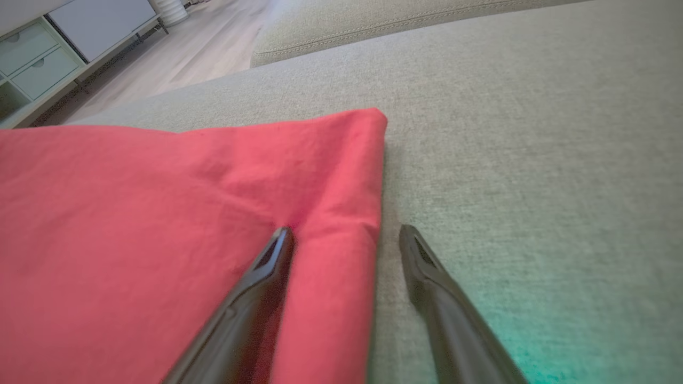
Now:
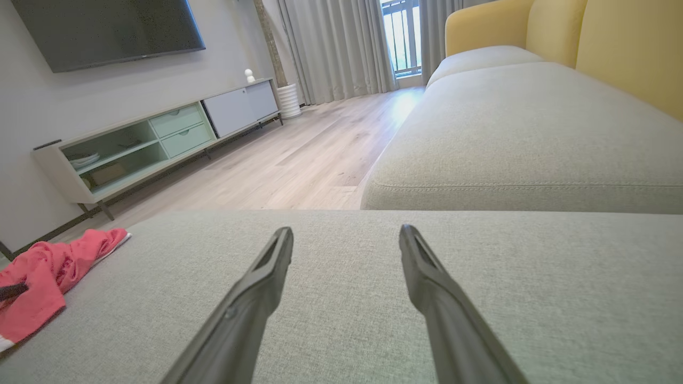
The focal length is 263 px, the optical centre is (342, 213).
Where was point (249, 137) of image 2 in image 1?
[130, 56]
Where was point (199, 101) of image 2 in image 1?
[43, 16]
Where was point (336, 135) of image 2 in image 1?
[235, 33]
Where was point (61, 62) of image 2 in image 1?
out of view
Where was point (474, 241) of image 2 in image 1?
[324, 60]
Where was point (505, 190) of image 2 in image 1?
[381, 30]
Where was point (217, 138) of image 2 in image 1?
[87, 64]
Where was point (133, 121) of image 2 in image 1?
out of view
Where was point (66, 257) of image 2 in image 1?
out of view
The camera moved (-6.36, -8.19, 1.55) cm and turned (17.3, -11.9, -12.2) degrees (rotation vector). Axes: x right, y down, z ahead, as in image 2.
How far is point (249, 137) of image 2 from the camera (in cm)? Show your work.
Same point in image 1: (130, 56)
Lens distortion: too large to triangulate
Estimated depth ≈ 273.3 cm
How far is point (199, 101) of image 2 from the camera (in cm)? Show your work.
Same point in image 1: (43, 16)
Lens distortion: too large to triangulate
Estimated depth ≈ 202.5 cm
